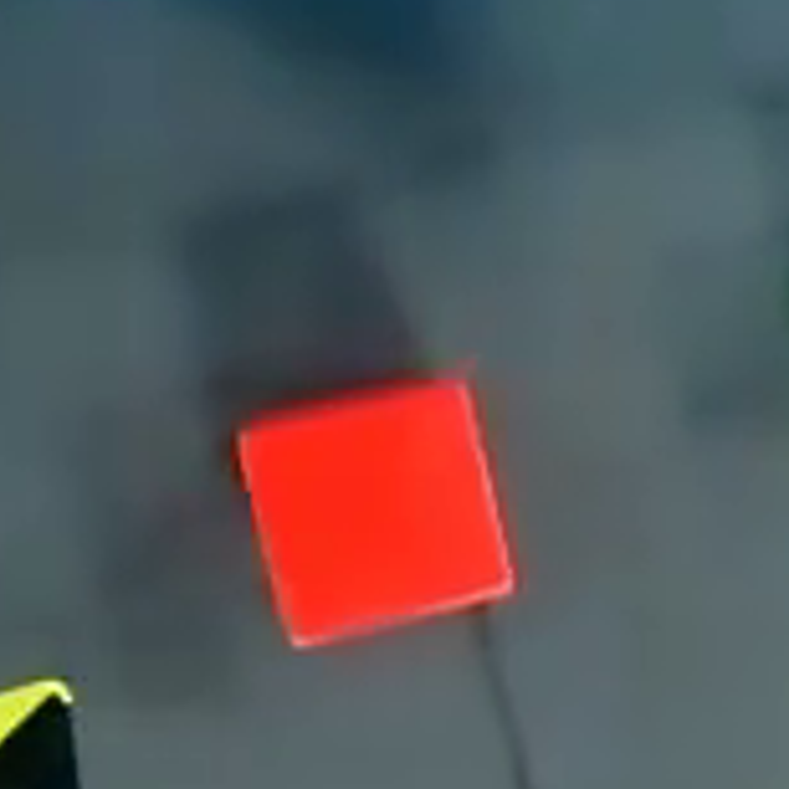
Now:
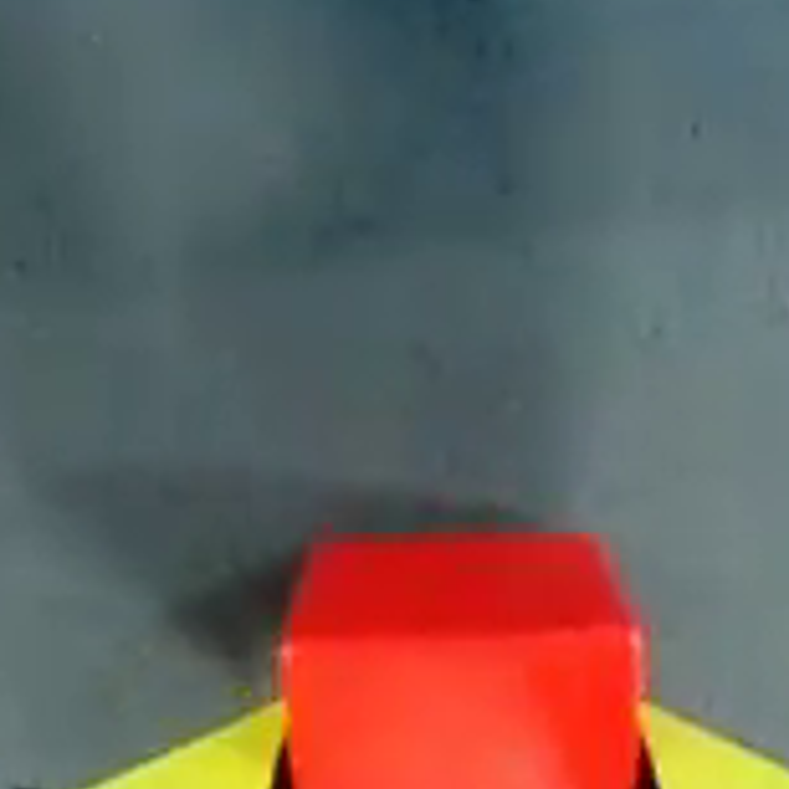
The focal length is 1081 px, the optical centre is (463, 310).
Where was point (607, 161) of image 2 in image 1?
[433, 146]
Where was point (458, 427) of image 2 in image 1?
[354, 349]
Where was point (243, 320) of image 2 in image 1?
[190, 289]
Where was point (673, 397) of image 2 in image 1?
[509, 308]
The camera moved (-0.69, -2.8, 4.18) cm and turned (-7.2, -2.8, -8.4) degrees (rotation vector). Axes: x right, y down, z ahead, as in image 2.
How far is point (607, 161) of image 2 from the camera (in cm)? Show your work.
Same point in image 1: (433, 146)
Lens distortion: small
Without the rotation = (433, 146) rotated by (7.2, 2.8, 8.4) degrees = (521, 5)
Shift in y = 5 - 161 = -156 px
Pixels from centre = 5 - 310 = -305 px
Depth = (focal length * move down - pixels from centre * move ahead) / shift = (1081 * (-2.8) - (-305) * 4.18) / (-156) = (-3026.8 - (-1274.9)) / (-156) = -1751.9 / (-156) = 11.2 cm
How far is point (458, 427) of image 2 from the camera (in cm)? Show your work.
Same point in image 1: (354, 349)
Lens distortion: small
Without the rotation = (354, 349) rotated by (7.2, 2.8, 8.4) degrees = (412, 201)
Shift in y = 201 - 427 = -226 px
Pixels from centre = 201 - 310 = -109 px
Depth = (focal length * move down - pixels from centre * move ahead) / shift = (1081 * (-2.8) - (-109) * 4.18) / (-226) = (-3026.8 - (-455.62)) / (-226) = -2571.18 / (-226) = 11.4 cm
